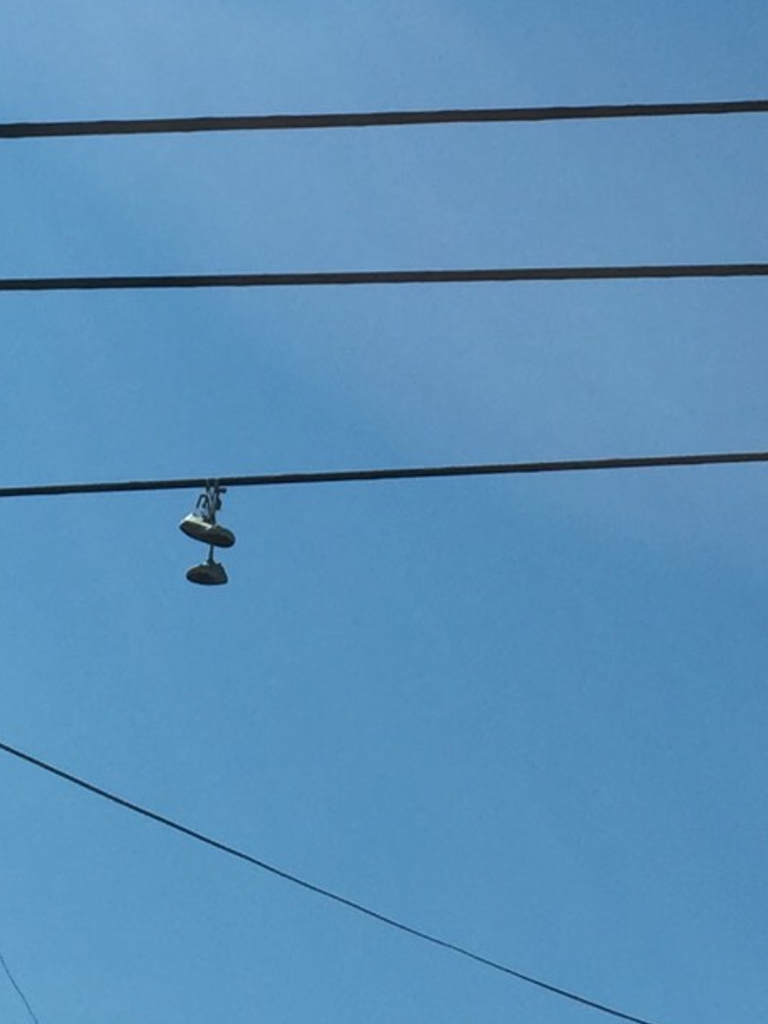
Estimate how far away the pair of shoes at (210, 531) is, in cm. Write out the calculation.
Edges: (180, 522), (235, 542)
Real size ≈ 37.5 cm
Apparent size = √((235 - 180)² + (542 - 522)²) = 59 px
Focal length ≈ 1720 px
Distance from the camera = focal length × real size / apparent size = 1720 × 37.5 / 59 = 1093.2 cm
